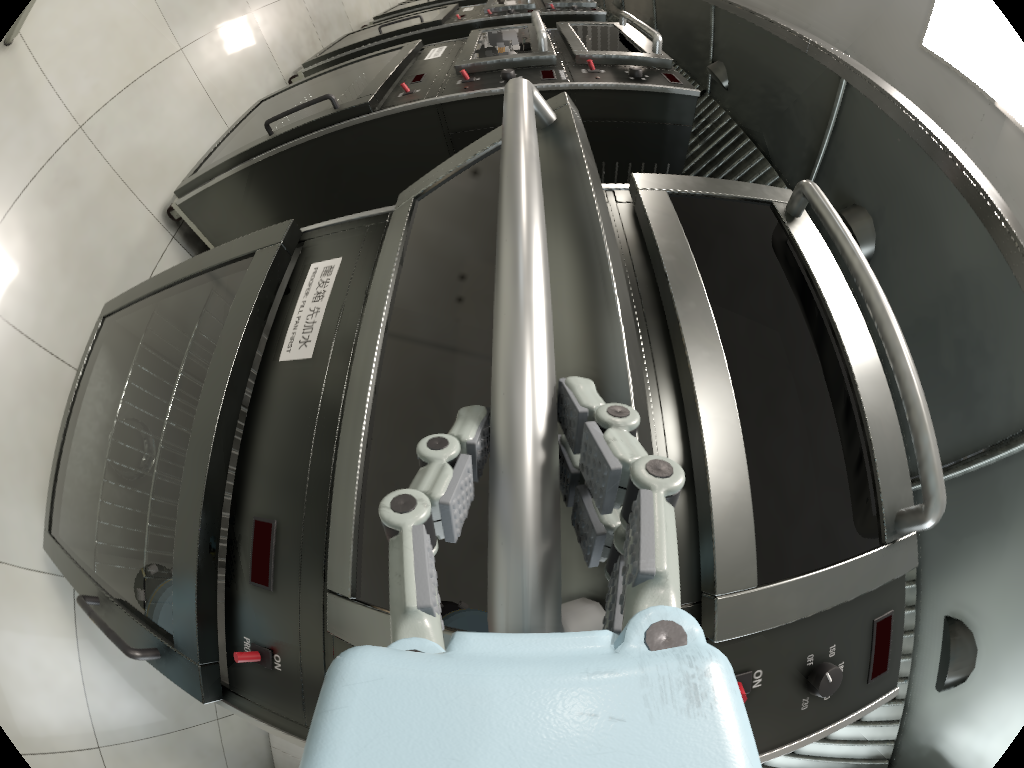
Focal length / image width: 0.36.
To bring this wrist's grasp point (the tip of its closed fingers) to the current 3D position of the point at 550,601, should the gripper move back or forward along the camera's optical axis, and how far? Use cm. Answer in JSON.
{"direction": "back", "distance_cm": 4.0}

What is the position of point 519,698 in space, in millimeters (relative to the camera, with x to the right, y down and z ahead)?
(1, 43, 38)

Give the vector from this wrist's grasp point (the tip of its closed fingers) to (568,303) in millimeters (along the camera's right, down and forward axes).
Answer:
(28, -68, 68)

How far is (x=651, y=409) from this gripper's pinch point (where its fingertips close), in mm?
218

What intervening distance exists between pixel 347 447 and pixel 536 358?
0.761 feet

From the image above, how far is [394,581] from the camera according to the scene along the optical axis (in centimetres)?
7.8

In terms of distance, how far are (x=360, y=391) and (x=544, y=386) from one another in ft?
0.771

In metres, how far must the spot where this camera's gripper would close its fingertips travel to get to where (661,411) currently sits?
0.222

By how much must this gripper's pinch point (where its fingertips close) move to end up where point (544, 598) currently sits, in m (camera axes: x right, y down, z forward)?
(0.005, 0.047, -0.041)

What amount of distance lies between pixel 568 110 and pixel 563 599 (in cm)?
40.0

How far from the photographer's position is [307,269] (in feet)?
1.522

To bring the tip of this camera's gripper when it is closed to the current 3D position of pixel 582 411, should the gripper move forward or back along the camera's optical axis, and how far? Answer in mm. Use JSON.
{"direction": "back", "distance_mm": 25}

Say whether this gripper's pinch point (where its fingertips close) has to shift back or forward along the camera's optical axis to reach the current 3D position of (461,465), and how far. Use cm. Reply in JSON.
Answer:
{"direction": "back", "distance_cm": 3.1}

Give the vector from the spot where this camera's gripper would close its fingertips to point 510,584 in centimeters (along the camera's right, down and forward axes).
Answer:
(-0.5, 4.2, -3.9)

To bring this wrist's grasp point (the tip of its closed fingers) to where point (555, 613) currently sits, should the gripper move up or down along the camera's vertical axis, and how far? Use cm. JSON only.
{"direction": "down", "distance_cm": 5.4}

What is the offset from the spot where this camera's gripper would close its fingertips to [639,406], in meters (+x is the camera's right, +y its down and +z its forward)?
(0.058, -0.009, 0.032)

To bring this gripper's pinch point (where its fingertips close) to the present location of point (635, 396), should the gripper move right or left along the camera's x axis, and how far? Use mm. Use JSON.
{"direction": "right", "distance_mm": 55}

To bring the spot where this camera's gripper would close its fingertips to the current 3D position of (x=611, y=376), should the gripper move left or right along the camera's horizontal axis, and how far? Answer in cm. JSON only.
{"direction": "right", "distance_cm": 4.5}

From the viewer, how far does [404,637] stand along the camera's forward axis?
0.064 metres

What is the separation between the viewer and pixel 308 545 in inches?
12.03
